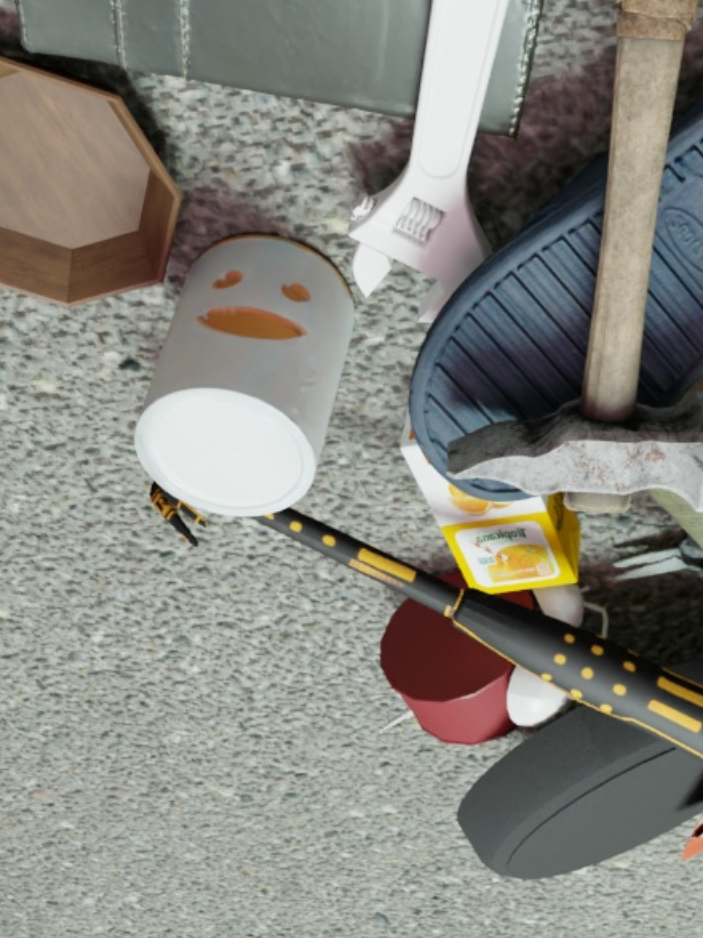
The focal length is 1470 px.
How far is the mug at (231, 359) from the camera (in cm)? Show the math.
Endpoints: (294, 240), (205, 513)
Actual span ≈ 13.1 cm
Span in pixels = sqrt((294 - 205)^2 + (513 - 240)^2) = 287 px
Distance = focal length * actual span / span in pixels = 1470 * 13.1 / 287 = 67.1 cm
